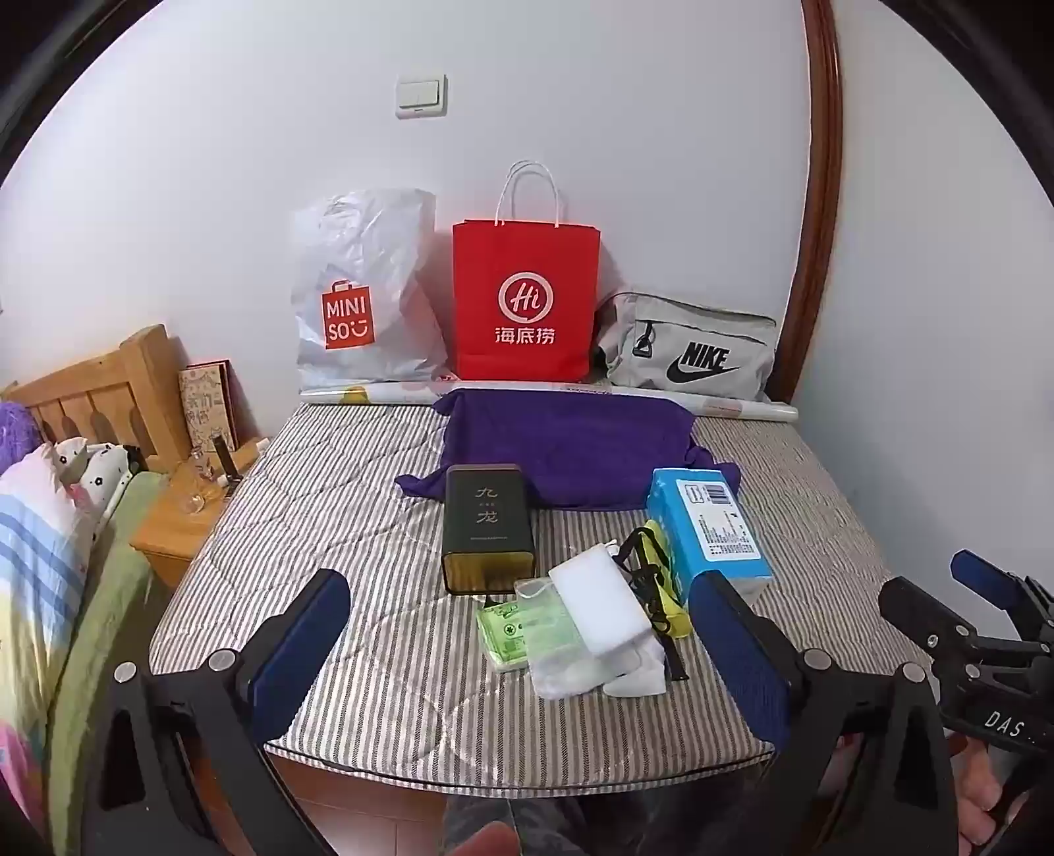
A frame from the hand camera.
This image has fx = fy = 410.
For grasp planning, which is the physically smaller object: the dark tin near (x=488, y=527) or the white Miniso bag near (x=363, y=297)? the dark tin
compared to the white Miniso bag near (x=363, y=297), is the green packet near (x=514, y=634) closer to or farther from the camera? closer
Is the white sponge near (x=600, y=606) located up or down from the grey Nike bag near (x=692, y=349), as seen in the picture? down
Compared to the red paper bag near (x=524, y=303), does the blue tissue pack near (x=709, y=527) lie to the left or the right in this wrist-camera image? right
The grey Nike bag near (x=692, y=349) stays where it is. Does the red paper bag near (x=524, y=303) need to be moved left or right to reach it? right
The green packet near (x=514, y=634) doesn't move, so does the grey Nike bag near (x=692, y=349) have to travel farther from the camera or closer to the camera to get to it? closer
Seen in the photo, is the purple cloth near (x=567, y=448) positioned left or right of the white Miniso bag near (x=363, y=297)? right
